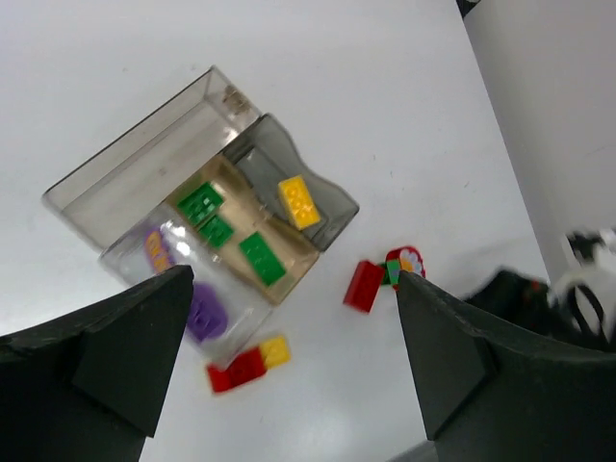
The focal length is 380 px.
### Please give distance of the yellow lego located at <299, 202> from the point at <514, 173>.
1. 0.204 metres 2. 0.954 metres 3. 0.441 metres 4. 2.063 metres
3

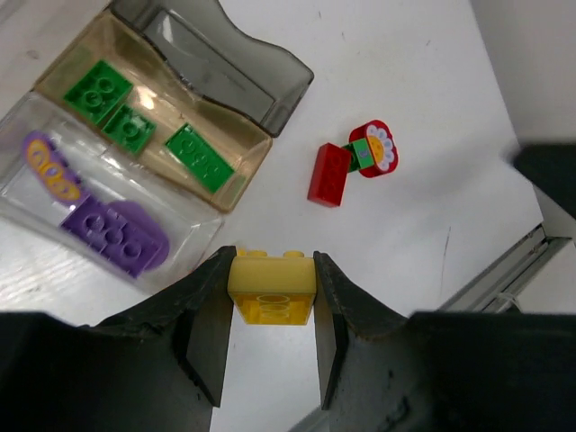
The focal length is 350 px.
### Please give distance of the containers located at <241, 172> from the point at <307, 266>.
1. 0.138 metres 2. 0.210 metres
2

